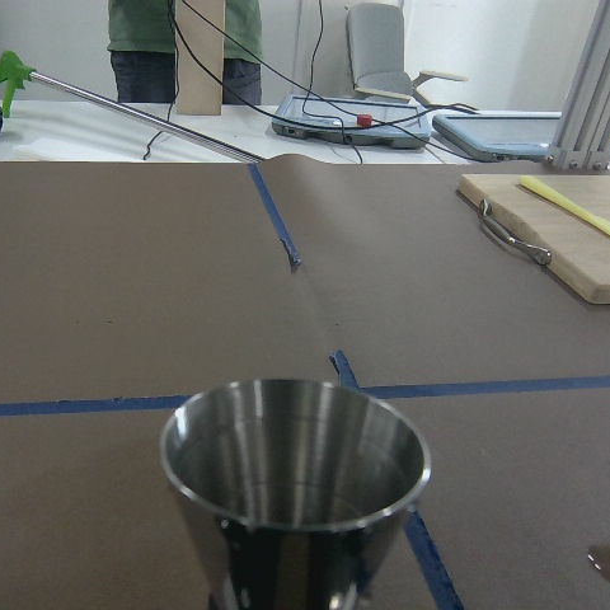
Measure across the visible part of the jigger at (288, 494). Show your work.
Actual size ≈ 7.3 cm
Edge pixels: (177, 494), (418, 494)
Size in the image = 418 − 177 = 241 px
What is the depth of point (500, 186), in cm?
60.3
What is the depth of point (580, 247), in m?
0.492
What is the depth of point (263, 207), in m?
0.572
